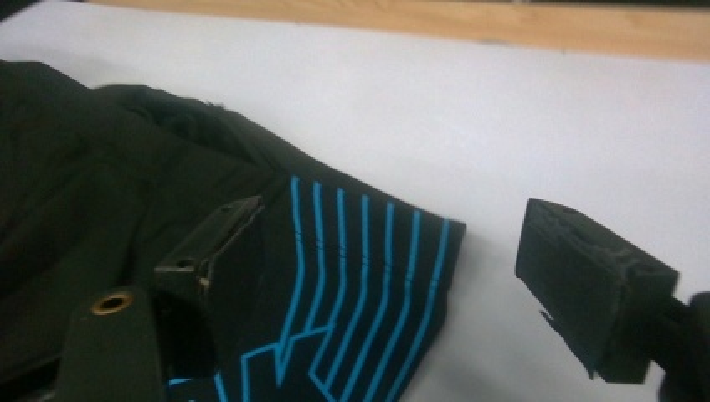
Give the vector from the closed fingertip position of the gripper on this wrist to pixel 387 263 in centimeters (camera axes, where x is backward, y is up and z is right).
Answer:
(-2.1, -1.7, 0.3)

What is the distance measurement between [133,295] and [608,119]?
0.677 ft

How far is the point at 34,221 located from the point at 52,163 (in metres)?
0.041

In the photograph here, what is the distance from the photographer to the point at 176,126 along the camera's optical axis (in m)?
0.211

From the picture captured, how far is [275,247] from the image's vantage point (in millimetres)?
155

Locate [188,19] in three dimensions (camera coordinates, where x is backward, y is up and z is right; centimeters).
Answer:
(-34.3, 17.2, -15.7)

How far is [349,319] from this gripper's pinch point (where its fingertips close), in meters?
0.035

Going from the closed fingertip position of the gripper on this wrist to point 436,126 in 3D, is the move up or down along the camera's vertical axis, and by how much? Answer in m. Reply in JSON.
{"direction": "up", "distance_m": 0.046}

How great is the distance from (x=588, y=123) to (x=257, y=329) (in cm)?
17.8

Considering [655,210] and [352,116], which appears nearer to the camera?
[655,210]

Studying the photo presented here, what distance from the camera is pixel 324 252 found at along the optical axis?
0.479 feet

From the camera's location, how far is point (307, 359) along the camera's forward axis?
4.34 inches

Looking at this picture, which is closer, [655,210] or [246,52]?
[655,210]

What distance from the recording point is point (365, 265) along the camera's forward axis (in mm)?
135

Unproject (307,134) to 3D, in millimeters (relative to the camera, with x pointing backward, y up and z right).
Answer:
(-208, 37, -27)

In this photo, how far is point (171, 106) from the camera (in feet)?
0.718

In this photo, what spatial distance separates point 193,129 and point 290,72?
81mm

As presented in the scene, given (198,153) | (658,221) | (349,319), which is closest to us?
(349,319)

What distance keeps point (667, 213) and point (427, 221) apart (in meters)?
0.094

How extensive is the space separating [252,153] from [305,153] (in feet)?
0.093

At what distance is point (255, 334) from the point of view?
0.396 feet

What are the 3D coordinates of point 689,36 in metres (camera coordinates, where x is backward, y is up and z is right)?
(-0.239, 0.108, 0.220)

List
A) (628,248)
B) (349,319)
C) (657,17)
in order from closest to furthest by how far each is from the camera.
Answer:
(628,248)
(349,319)
(657,17)

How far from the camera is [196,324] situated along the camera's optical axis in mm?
67

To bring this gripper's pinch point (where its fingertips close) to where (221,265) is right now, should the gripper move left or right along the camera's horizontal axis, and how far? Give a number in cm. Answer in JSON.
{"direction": "left", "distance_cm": 3.5}

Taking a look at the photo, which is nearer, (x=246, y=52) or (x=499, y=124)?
(x=499, y=124)

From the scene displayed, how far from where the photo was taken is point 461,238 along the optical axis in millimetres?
146
